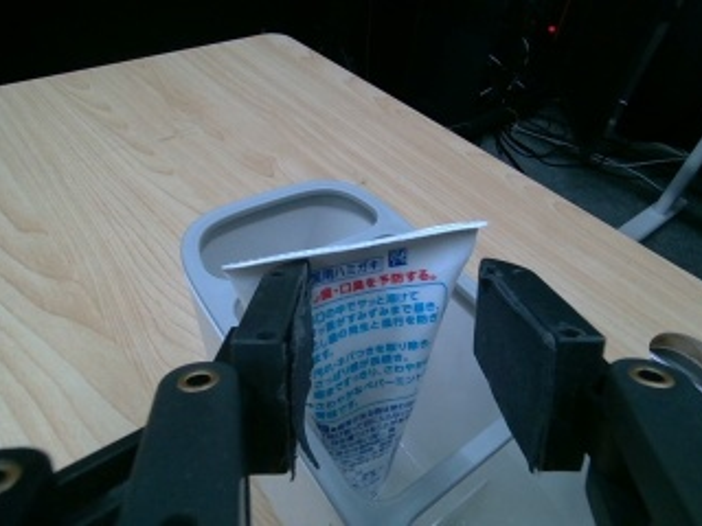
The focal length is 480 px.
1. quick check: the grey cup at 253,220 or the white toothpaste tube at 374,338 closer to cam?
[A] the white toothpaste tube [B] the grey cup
A
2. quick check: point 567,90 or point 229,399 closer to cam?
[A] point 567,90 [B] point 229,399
B
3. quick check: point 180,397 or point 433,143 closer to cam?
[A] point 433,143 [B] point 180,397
B
